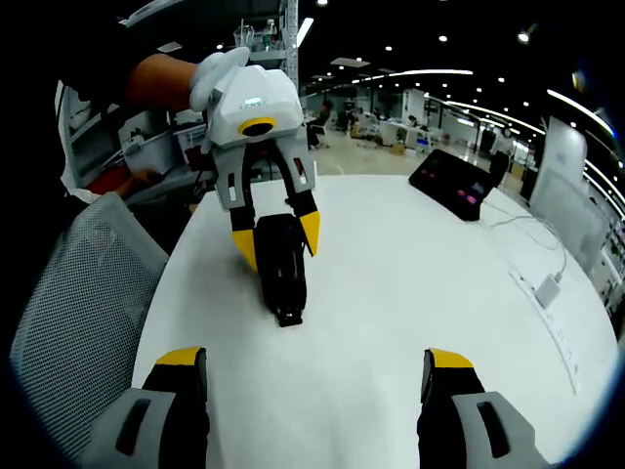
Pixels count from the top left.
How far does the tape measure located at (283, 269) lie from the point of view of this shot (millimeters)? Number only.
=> 189
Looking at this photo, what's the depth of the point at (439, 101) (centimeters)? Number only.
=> 365.8
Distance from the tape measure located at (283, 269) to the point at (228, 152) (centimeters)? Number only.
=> 12.3
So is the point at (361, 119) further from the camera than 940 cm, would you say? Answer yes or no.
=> no
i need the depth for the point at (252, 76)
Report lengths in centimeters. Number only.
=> 11.0
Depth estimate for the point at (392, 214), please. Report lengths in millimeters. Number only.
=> 367
